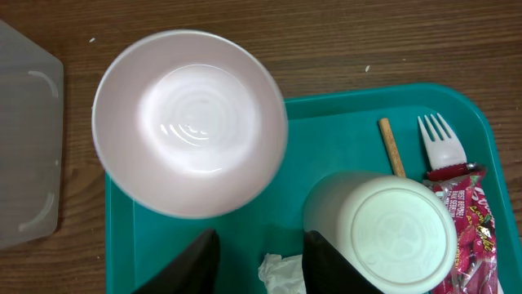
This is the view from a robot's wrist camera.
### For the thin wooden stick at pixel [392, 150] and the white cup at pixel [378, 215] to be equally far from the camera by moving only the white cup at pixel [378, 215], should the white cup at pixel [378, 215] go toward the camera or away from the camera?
away from the camera

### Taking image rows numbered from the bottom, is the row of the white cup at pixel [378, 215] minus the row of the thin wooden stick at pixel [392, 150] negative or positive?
negative

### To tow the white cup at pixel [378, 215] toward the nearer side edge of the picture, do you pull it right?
yes

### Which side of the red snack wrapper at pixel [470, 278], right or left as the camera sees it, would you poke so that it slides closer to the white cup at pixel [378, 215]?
right

